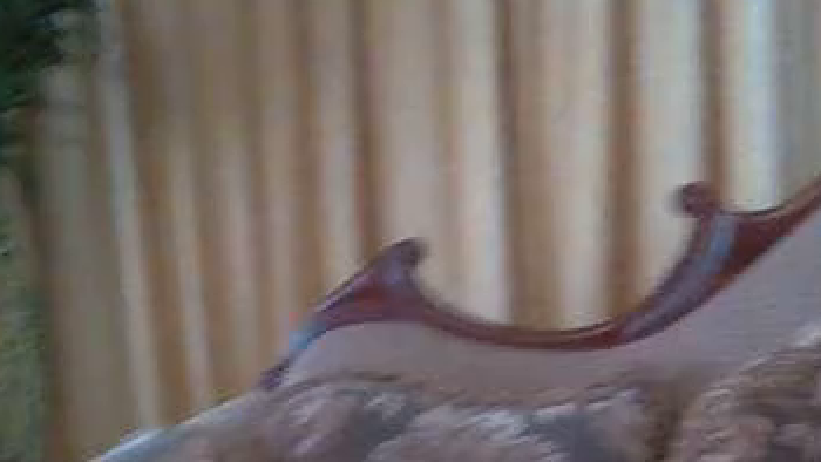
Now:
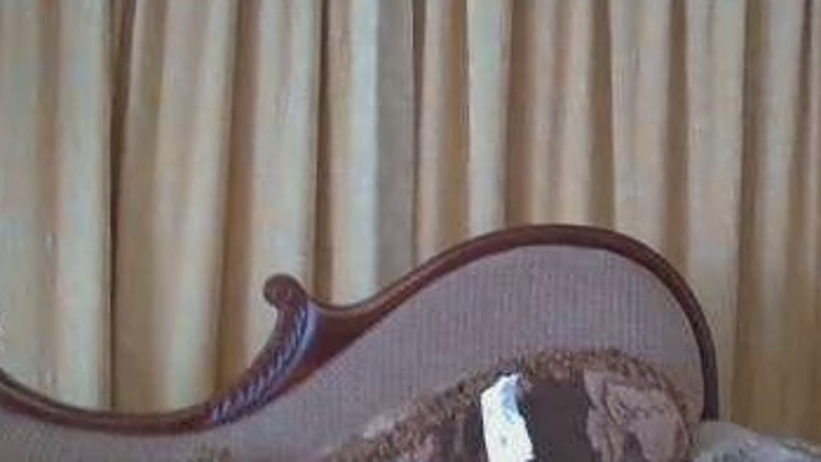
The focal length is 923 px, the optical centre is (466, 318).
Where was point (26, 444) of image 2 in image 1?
[461, 360]
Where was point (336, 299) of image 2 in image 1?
[742, 204]
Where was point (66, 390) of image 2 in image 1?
[479, 308]
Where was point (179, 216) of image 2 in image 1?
[570, 135]
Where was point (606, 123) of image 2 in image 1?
out of view
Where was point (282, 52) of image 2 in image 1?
out of view
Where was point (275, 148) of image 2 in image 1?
[663, 54]
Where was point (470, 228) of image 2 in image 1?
out of view
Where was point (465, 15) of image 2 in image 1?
out of view
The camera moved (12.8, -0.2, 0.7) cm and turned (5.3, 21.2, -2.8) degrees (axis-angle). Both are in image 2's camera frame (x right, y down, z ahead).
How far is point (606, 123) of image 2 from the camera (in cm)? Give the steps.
Same point in image 1: out of view, so can't triangulate
Depth: about 227.6 cm
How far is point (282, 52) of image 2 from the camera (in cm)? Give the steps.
Same point in image 1: out of view, so can't triangulate
Depth: about 218.7 cm
